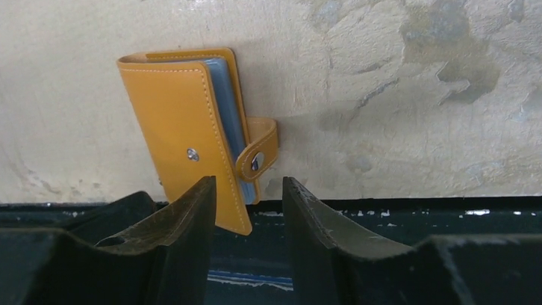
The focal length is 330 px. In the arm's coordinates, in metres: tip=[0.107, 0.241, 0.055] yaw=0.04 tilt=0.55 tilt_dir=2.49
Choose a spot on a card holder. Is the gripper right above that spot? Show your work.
Card holder: pixel (168, 82)
Going straight down, the gripper lands at: (281, 145)
Gap right in the picture ≈ -0.048 m
Gap up in the picture ≈ 0.039 m
Picture right, in the arm's axes = (cos(yaw), sin(yaw)) = (cos(0.04), sin(0.04)) = (0.999, 0.040)
Picture up, in the arm's axes = (-sin(yaw), cos(yaw)) = (-0.040, 0.999)
Move = gap right × picture right + gap up × picture up = -0.048 × (0.999, 0.040) + 0.039 × (-0.040, 0.999) = (-0.050, 0.037) m
Goal = tip + move = (0.107, 0.241) + (-0.050, 0.037) = (0.057, 0.278) m
Distance to move = √((-0.050)² + 0.037²) = 0.062 m
Lined up (within 0.02 m)? 0.062 ≥ 0.02, so no
